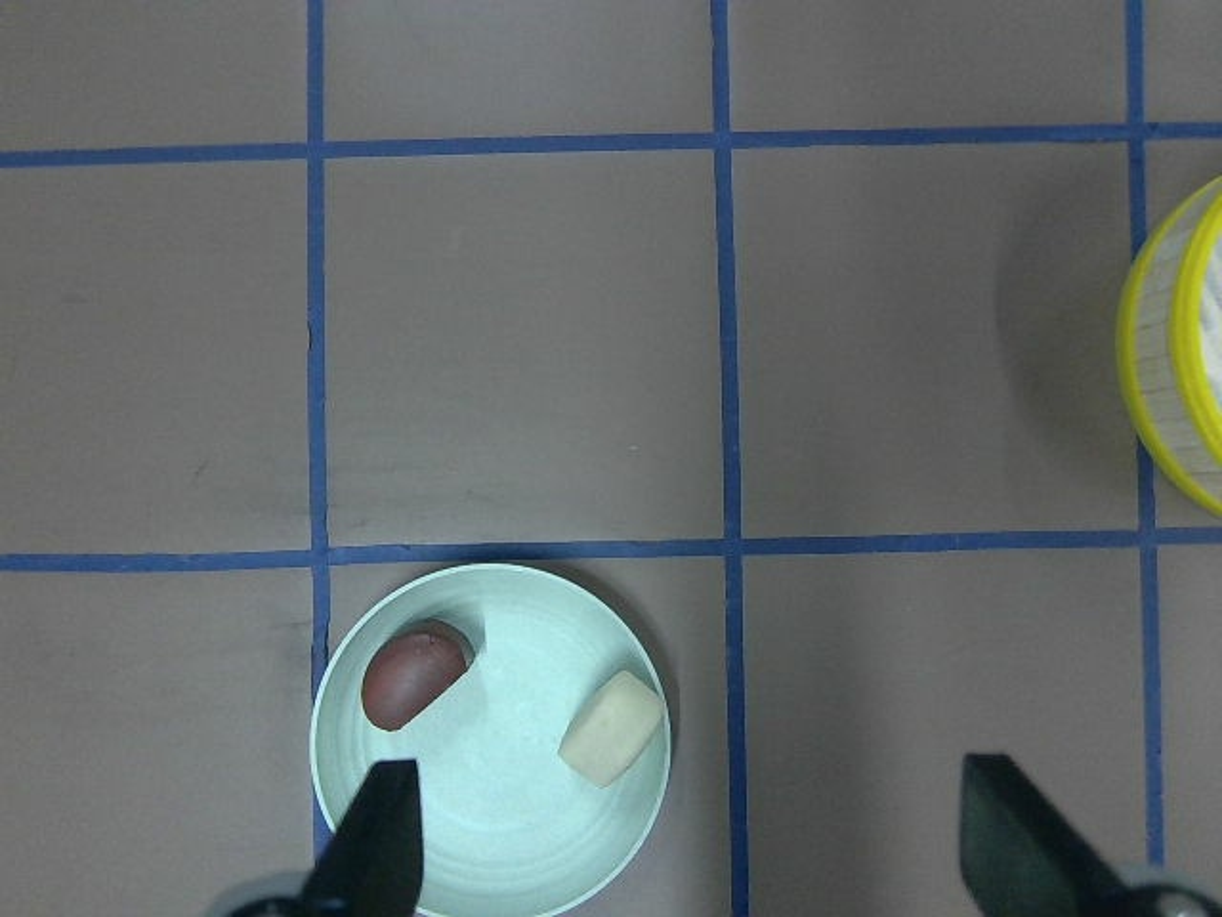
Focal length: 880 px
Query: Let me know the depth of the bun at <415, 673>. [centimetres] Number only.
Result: 47.5
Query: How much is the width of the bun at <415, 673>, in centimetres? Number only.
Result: 4.0
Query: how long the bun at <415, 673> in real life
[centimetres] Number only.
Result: 6.3
